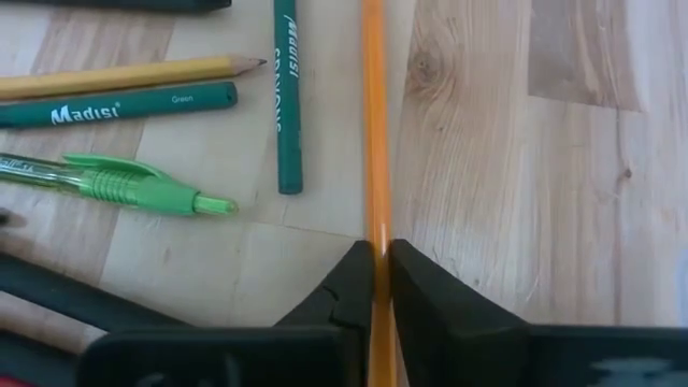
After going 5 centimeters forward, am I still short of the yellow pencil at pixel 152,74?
no
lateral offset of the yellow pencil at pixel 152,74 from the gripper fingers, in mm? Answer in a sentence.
The left-right offset of the yellow pencil at pixel 152,74 with respect to the end effector is 76 millimeters left.
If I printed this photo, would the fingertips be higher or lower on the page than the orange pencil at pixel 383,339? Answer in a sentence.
The fingertips are higher in the photo.
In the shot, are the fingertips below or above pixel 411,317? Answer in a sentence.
The fingertips appear above pixel 411,317 in the shot.
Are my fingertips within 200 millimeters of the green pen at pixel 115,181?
yes
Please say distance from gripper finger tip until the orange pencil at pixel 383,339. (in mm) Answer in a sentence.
Distance from the claw tips to the orange pencil at pixel 383,339 is estimated at 25 millimeters.
